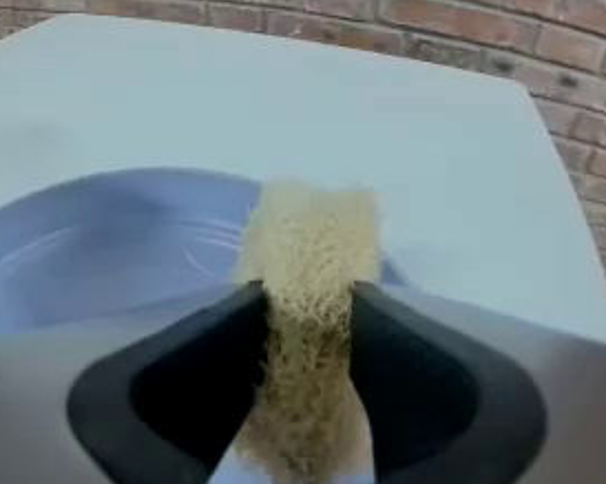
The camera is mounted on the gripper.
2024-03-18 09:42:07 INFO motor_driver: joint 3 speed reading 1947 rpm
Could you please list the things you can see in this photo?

Gripper, sponge, plate, table, brick wall

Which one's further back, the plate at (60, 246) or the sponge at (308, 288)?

the plate

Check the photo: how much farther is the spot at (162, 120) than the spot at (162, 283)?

9.9 cm

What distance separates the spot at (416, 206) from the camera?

22.1 cm

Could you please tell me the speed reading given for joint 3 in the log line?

The speed reading for joint 3 is 1947 rpm.

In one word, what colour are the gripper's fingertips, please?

Black

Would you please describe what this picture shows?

A gripper with dark fingers holds a fibrous, sponge-like object over a round dish on a table, with a brick wall behind.

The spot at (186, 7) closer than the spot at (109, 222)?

no

